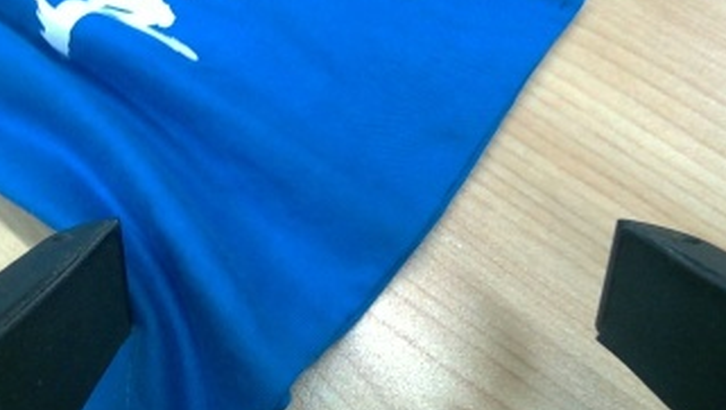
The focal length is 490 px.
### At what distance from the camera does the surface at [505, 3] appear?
Approximately 16.2 cm.

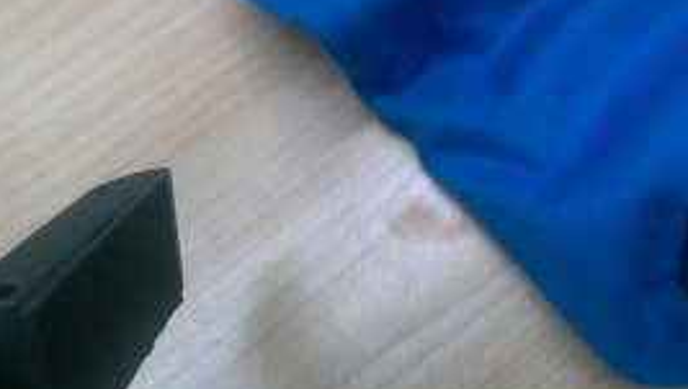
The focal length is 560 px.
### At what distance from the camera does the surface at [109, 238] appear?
Approximately 7.3 cm.

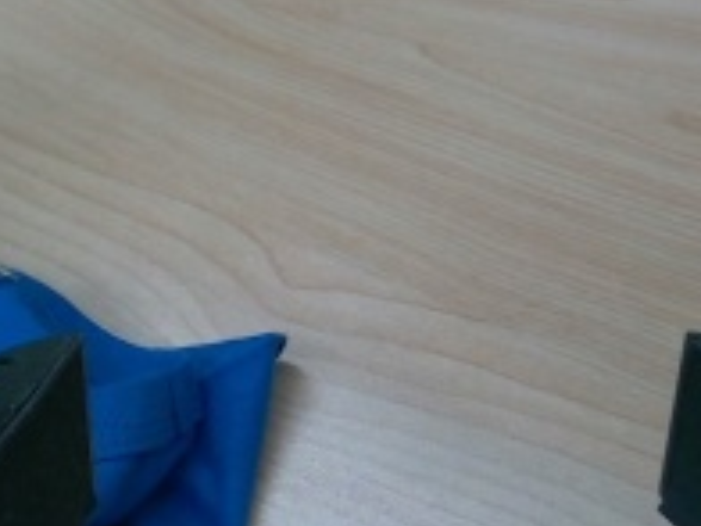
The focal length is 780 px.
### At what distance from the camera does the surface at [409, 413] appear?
Approximately 19.9 cm.

